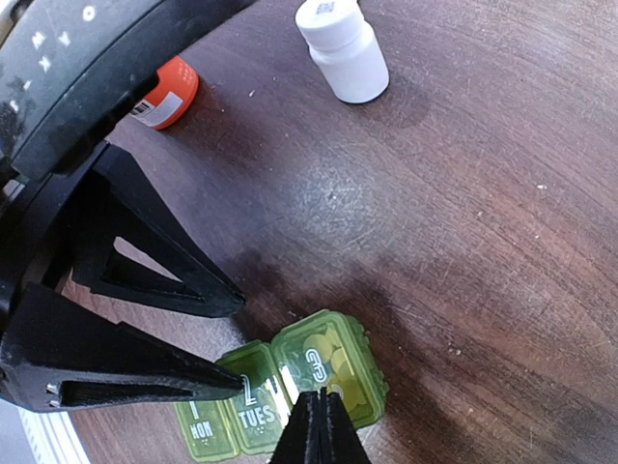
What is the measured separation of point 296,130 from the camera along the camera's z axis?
16.1 cm

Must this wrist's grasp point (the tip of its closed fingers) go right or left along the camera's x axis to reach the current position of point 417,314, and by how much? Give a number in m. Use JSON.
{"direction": "right", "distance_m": 0.037}

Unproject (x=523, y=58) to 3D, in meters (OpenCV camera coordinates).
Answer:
(0.101, -0.082, 0.120)

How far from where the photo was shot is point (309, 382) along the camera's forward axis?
10.1 centimetres

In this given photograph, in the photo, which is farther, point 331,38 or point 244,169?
point 244,169

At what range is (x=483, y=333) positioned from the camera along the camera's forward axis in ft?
0.339

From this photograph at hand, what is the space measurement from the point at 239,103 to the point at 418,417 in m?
0.186

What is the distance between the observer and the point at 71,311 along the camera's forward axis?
0.063m

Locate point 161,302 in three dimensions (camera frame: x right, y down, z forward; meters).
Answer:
(-0.064, 0.030, 0.125)

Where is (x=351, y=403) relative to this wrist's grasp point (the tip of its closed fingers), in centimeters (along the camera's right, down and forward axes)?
(1.0, 0.0, 0.1)

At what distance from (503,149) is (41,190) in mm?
166

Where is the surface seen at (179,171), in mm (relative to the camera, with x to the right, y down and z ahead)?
(-84, -36, 191)

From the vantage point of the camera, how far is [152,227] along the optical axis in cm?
10.1

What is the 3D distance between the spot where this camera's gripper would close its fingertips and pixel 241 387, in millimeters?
31

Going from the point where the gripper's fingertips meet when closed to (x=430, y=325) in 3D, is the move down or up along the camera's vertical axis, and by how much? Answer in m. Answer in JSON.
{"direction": "up", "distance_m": 0.019}

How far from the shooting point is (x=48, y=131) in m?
0.036

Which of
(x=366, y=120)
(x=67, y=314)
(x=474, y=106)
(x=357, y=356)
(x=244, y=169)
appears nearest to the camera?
(x=67, y=314)

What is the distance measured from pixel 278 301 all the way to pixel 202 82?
0.165m

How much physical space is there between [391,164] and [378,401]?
93mm

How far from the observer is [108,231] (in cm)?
10.0

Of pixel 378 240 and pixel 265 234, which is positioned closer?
pixel 378 240

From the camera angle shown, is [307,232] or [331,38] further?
[307,232]

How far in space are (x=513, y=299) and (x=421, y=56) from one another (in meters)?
0.121

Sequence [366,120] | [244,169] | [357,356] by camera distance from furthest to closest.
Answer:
[244,169] > [366,120] > [357,356]

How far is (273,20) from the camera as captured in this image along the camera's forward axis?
198mm

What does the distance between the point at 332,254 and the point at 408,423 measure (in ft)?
0.246

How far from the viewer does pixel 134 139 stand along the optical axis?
22.7 centimetres
